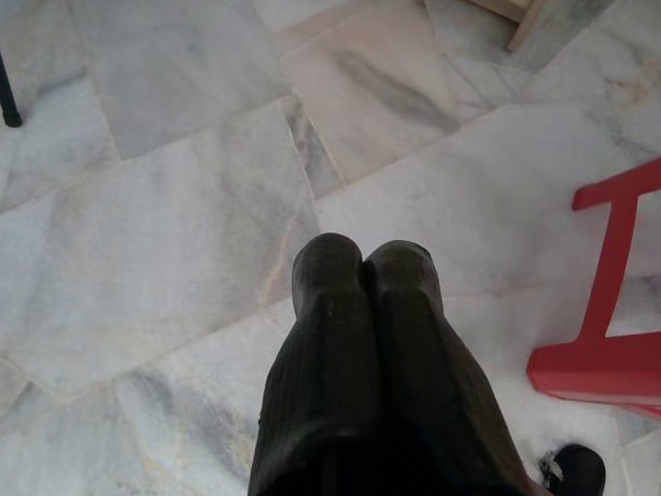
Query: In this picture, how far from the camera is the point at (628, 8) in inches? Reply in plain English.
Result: The camera is 30.4 inches from the point at (628, 8).
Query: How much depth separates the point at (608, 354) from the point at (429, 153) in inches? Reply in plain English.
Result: The point at (429, 153) is 9.0 inches farther back.
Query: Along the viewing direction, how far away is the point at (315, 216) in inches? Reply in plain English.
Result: 27.0 inches, roughly.
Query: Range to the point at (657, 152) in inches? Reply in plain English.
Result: I'd say 27.6 inches.
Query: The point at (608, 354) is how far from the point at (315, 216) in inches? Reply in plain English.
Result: ~16.8 inches
